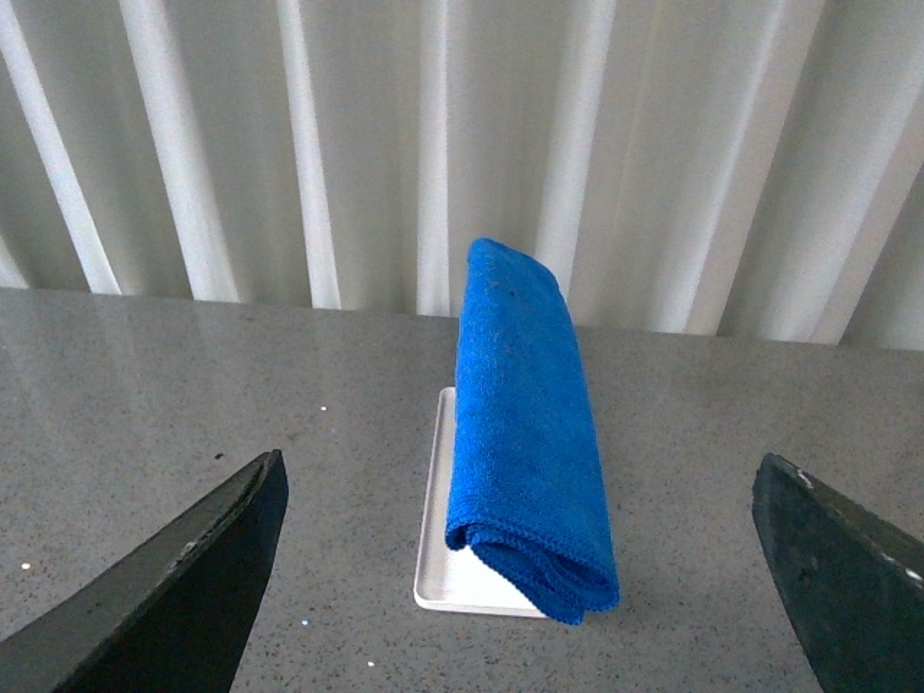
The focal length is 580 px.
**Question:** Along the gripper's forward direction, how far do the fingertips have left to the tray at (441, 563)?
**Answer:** 20.5 cm

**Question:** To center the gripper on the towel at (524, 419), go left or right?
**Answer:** right

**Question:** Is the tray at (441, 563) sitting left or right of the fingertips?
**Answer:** left

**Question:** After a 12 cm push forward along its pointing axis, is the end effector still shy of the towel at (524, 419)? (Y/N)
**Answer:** Y

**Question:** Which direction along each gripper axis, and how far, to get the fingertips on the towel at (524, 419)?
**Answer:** 2.9 cm to the right, 13.3 cm down, 19.8 cm forward

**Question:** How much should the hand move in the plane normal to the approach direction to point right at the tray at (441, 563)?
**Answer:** 2.3 cm to the left, 26.6 cm down

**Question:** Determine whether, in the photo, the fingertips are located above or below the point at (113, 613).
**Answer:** above

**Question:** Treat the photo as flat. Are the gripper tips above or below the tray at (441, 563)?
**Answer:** above

